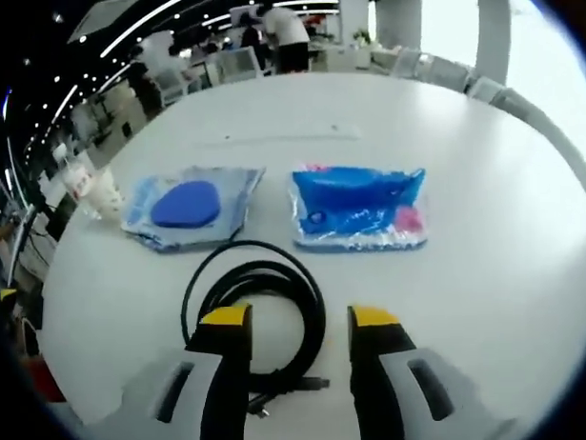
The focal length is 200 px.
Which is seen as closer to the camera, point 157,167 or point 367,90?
point 157,167

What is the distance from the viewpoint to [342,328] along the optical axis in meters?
0.134

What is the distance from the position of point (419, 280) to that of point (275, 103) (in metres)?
0.474

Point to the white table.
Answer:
(485, 213)

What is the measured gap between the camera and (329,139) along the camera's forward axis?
0.972 feet

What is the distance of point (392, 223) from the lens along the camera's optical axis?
0.179 m

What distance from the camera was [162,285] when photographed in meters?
0.172

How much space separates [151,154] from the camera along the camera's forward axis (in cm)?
37.9

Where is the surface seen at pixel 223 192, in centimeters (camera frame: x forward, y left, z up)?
(23.6, 8.5, 3.3)

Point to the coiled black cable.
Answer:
(261, 304)

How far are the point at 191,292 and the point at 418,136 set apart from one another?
0.407 m

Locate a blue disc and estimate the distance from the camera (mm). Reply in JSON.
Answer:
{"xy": [191, 206], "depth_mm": 224}

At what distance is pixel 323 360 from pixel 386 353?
80mm

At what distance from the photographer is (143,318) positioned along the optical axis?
14.8 centimetres

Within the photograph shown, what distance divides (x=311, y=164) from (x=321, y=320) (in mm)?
193

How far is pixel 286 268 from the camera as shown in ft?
0.536

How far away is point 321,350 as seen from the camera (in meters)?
0.125

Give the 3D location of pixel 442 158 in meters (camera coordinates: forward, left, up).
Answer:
(0.246, -0.237, 0.098)

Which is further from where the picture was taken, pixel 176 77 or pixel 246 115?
pixel 176 77

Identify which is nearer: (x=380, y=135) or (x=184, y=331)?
(x=184, y=331)
